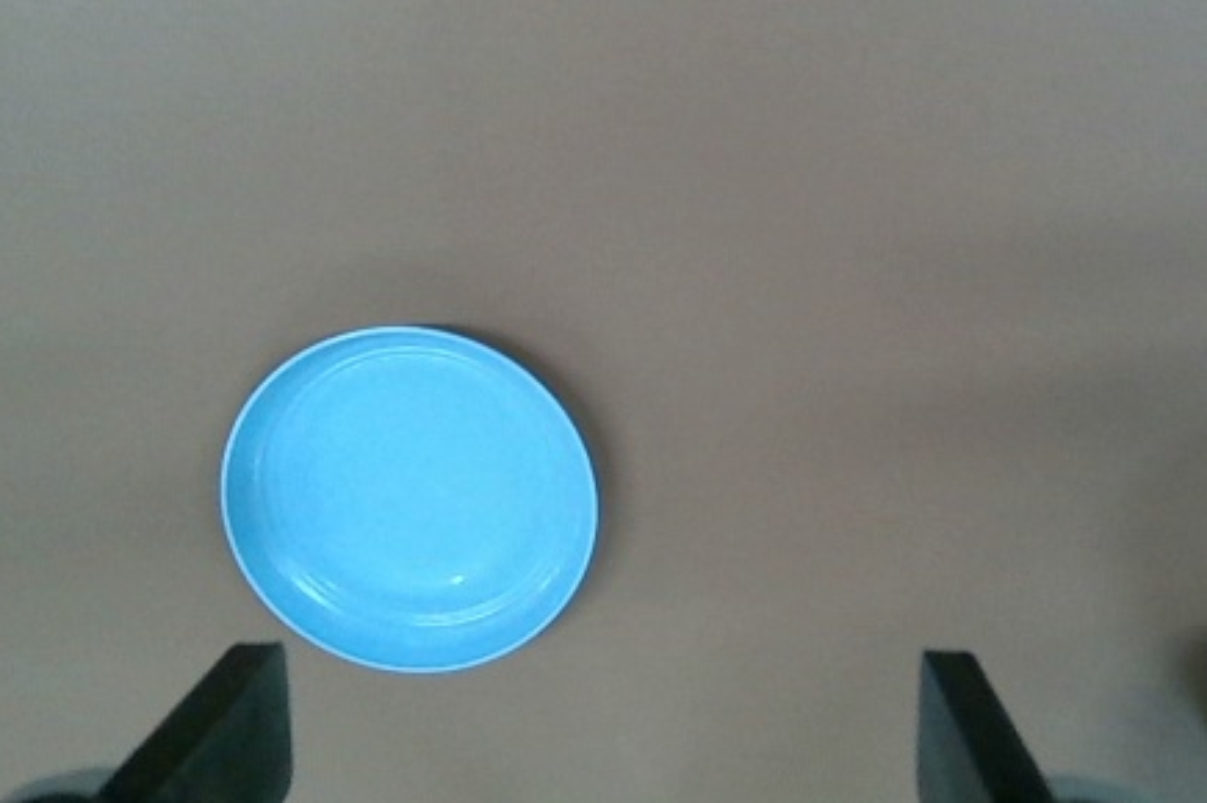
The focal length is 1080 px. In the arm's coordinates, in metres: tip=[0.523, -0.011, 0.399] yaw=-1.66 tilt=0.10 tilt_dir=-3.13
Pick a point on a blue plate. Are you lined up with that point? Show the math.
Blue plate: pixel (411, 488)
Where the gripper would land: (648, 239)
Offset right in the picture ≈ -0.131 m
Offset up in the picture ≈ -0.135 m
Picture right, in the arm's axes = (cos(yaw), sin(yaw)) = (cos(-1.66), sin(-1.66)) = (-0.089, -0.996)
Picture up, in the arm's axes = (-sin(yaw), cos(yaw)) = (0.996, -0.089)
Move = offset right · picture right + offset up · picture up = -0.131 · (-0.089, -0.996) + (-0.135) · (0.996, -0.089) = (-0.123, 0.142) m
New position = tip + move = (0.523, -0.011) + (-0.123, 0.142) = (0.400, 0.131) m
Distance to move = √((-0.123)² + 0.142²) = 0.188 m
Lined up (within 0.02 m)? 0.188 ≥ 0.02, so no
